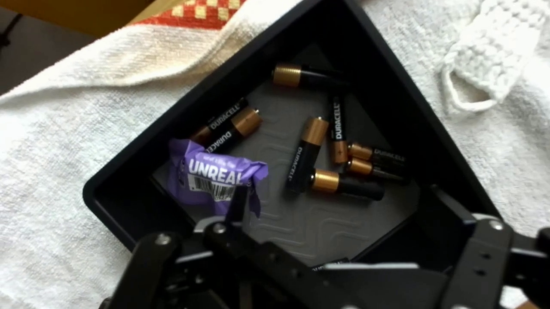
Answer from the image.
Input: For the log: distance between the battery near column 314, row 132 and the black box near column 130, row 204? (in inches) Number only.
Output: 4.6
Input: how long is the battery near column 314, row 132
(in inches) Number only.
Output: 2.0
Input: What distance separates the white terry towel from the camera? (in inches) Number only.
Output: 7.9
